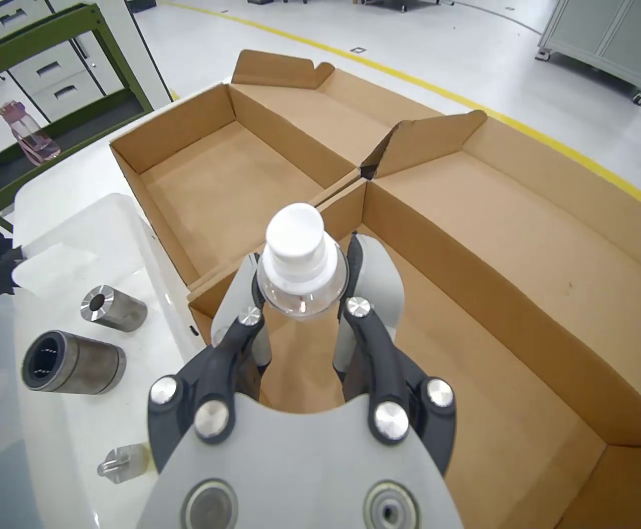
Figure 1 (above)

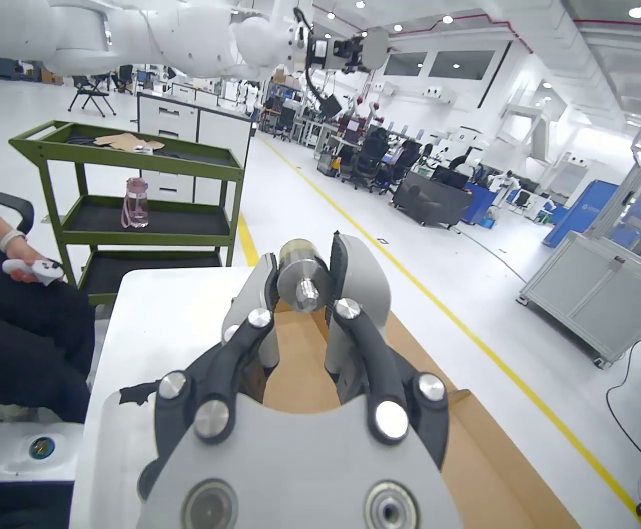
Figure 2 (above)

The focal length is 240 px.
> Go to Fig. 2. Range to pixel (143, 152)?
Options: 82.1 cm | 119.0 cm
82.1 cm
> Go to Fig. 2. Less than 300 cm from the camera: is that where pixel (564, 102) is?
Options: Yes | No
No
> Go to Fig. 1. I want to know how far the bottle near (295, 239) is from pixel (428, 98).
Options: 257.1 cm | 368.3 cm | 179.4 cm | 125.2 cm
179.4 cm
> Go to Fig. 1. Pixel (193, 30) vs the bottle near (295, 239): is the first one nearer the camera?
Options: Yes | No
No
